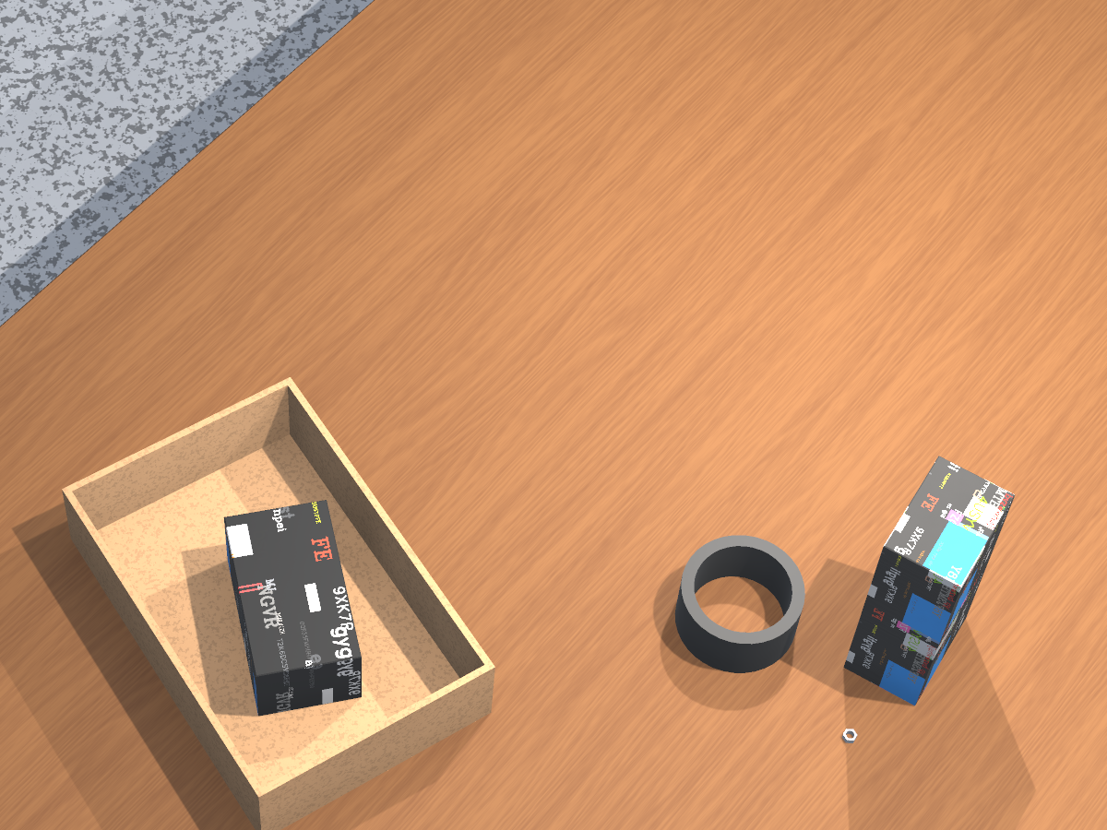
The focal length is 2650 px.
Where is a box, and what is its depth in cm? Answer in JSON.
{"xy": [293, 608], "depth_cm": 197.9}
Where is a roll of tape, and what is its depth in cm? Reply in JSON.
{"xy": [751, 566], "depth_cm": 208.0}
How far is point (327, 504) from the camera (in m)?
2.106
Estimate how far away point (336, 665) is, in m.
1.961
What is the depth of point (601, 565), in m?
2.094
